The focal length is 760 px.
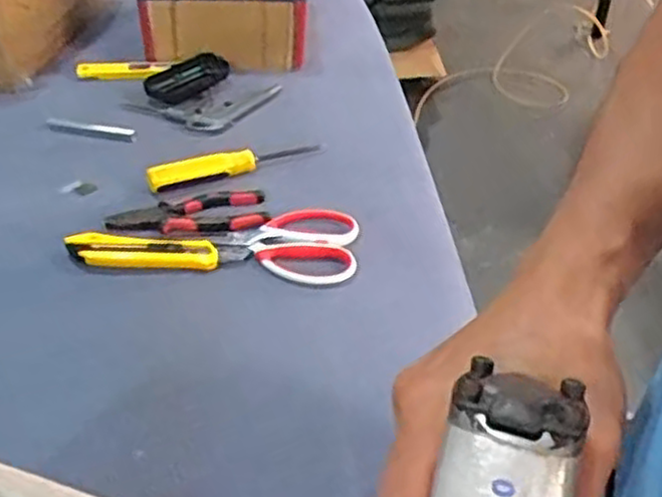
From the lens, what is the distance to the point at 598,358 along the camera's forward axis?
0.286 metres

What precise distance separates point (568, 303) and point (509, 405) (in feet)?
0.266

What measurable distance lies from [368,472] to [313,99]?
55.0 centimetres

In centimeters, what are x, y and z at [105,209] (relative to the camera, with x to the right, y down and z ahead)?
(-23.1, -4.1, 78.6)

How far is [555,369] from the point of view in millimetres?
283

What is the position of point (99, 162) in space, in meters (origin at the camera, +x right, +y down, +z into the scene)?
(-0.254, -0.096, 0.838)

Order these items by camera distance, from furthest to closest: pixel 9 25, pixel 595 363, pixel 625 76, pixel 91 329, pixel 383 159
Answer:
1. pixel 9 25
2. pixel 383 159
3. pixel 91 329
4. pixel 625 76
5. pixel 595 363

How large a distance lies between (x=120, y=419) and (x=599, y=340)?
40.4 centimetres

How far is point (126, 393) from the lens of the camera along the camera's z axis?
0.607 m

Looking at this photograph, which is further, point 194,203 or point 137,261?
point 194,203

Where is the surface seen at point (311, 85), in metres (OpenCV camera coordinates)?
(-0.025, -0.217, 0.997)

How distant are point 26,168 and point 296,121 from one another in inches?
12.03

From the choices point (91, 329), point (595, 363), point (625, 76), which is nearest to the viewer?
point (595, 363)

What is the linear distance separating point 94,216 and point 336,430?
34.7 cm

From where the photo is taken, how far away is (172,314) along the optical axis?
2.216ft

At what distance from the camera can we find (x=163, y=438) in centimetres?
57.7

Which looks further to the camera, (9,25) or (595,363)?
(9,25)

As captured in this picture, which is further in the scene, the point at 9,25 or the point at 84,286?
the point at 9,25

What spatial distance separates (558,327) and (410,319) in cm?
38.8

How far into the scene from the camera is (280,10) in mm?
950

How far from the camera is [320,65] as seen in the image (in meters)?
1.017

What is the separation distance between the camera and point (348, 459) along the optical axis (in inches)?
22.78

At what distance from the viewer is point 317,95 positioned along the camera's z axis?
0.982 metres
